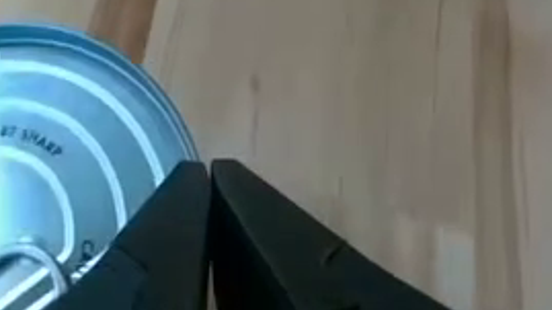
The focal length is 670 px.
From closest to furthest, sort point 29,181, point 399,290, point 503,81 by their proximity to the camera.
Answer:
point 399,290 < point 29,181 < point 503,81

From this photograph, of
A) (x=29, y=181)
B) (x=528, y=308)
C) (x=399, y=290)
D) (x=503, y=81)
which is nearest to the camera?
(x=399, y=290)

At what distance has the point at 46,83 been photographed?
126 mm

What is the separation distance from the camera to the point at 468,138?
183 millimetres

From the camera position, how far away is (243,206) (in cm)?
8.7

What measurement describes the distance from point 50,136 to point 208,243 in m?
0.06

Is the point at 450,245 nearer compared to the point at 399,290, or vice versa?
the point at 399,290

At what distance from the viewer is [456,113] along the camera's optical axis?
18.5 centimetres

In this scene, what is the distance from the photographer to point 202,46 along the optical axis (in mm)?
179

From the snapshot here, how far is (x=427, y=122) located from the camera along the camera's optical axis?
7.19 inches

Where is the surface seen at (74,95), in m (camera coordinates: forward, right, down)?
(0.126, -0.039, -0.011)

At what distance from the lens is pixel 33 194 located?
122 mm

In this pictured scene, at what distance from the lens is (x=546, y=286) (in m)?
0.17

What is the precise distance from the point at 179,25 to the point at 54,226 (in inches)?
3.08

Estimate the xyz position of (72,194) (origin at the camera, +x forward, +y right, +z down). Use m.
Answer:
(0.122, -0.038, 0.007)

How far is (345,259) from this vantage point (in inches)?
2.94

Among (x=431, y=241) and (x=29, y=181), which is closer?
(x=29, y=181)

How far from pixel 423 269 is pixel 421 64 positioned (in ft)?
0.18

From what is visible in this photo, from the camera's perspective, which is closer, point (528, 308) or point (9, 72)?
point (9, 72)

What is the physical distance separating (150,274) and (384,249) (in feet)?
0.35

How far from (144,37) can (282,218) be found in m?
0.11

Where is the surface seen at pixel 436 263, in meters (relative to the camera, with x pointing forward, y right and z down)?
(0.170, 0.036, 0.025)
